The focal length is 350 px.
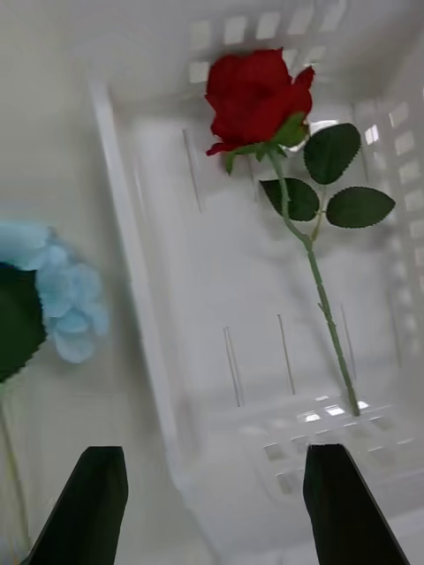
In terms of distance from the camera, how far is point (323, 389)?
1.039 feet

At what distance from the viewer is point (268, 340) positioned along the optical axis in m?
0.31

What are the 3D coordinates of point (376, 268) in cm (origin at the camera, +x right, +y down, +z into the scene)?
(15.7, -1.4, 32.1)

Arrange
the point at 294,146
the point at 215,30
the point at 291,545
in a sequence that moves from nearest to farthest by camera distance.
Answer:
the point at 291,545, the point at 215,30, the point at 294,146

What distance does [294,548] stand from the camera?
0.659 ft

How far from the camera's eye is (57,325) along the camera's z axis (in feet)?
0.85

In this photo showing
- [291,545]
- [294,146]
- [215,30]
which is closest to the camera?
[291,545]

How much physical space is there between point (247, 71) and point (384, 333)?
0.25 meters

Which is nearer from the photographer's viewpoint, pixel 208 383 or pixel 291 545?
pixel 291 545

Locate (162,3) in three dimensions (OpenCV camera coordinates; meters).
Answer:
(-0.028, -0.174, 0.213)

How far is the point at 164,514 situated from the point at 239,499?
10.4 cm

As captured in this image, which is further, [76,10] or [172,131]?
[172,131]

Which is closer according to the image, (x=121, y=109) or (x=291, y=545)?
(x=291, y=545)

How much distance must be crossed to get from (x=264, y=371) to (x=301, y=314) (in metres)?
0.06

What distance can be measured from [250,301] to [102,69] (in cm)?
21.8

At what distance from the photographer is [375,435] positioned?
289 mm

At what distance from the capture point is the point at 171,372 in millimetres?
304

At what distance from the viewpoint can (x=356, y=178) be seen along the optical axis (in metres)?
0.32

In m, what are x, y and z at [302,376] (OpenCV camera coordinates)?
(0.086, 0.084, 0.315)

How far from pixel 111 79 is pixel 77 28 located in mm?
47

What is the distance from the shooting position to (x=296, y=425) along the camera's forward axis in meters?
0.31

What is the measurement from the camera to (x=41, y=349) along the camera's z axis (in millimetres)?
300

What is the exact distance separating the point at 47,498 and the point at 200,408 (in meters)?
0.16
